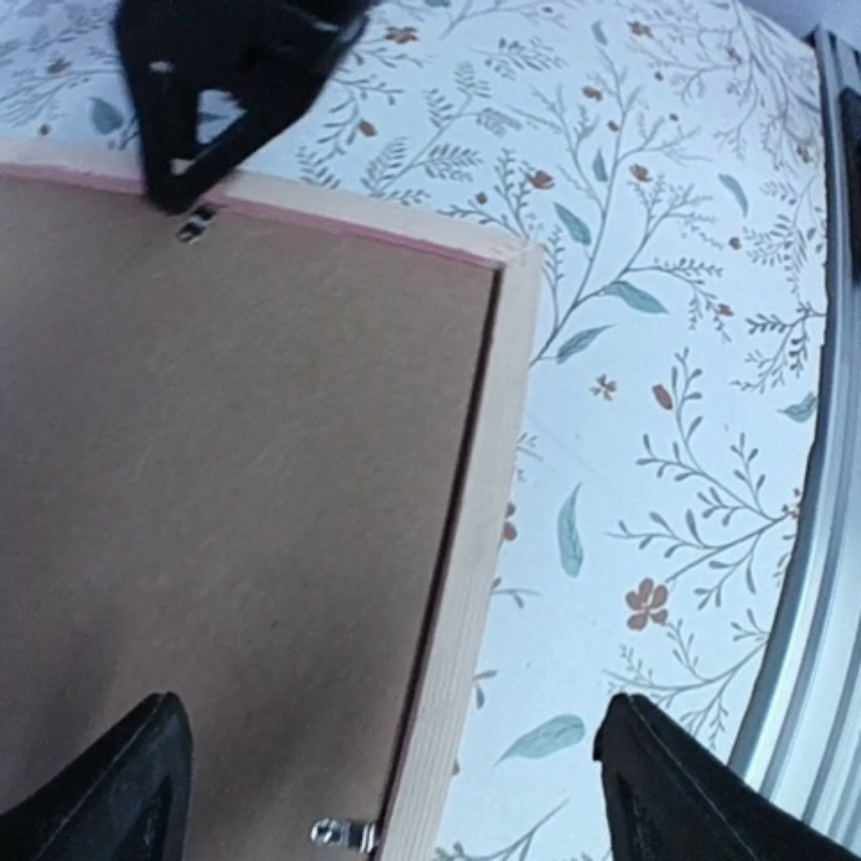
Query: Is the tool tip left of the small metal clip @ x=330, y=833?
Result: no
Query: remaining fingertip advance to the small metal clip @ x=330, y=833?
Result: The small metal clip @ x=330, y=833 is 2.2 centimeters ahead.
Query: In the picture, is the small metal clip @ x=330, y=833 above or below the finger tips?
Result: In the picture, the small metal clip @ x=330, y=833 is below the finger tips.
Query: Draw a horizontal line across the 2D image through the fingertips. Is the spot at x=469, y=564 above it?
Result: Yes.
